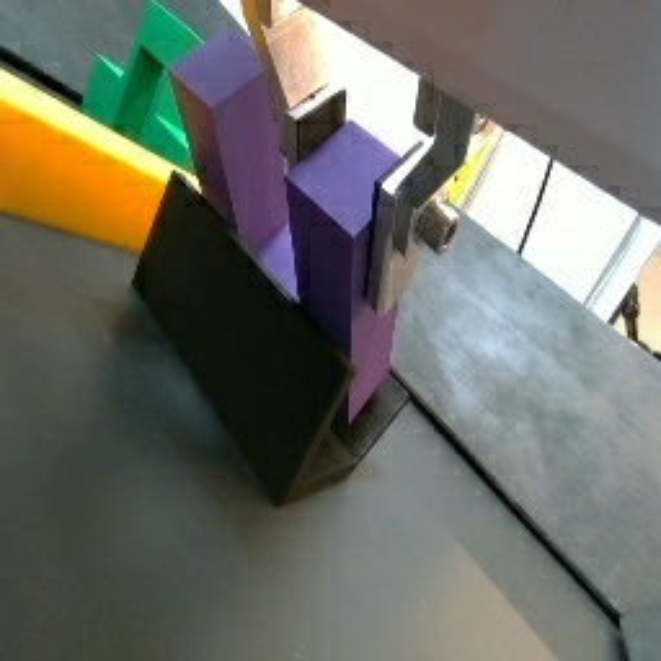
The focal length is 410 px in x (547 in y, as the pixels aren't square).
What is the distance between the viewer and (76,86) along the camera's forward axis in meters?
0.39

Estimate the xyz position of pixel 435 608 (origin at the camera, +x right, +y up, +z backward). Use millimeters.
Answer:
(46, -84, -164)

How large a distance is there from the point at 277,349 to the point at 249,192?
0.06m

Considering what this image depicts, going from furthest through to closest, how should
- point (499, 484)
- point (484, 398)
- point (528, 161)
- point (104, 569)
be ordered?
point (528, 161), point (484, 398), point (499, 484), point (104, 569)

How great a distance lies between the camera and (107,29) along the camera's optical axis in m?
0.42

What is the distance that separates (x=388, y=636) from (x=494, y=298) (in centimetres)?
33.6

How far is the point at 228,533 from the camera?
12.6 cm

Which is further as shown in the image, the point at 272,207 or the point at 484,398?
the point at 484,398

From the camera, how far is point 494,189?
544 millimetres

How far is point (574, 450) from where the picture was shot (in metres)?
0.34

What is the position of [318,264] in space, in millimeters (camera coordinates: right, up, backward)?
(-1, 17, -138)

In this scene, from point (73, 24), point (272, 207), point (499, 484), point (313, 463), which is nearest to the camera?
point (313, 463)

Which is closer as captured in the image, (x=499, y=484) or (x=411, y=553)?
(x=411, y=553)

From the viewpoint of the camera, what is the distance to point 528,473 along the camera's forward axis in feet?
1.07

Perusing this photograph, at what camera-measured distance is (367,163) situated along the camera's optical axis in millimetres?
129

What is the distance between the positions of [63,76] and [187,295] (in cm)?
31.6

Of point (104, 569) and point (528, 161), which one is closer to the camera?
point (104, 569)

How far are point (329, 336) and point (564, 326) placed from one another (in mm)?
338

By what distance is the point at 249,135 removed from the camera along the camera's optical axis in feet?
0.54

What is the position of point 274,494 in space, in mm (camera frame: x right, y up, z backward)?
(-18, -45, -151)

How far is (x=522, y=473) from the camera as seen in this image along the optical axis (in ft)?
1.07

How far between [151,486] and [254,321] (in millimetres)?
61

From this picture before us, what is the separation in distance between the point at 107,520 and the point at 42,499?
15mm
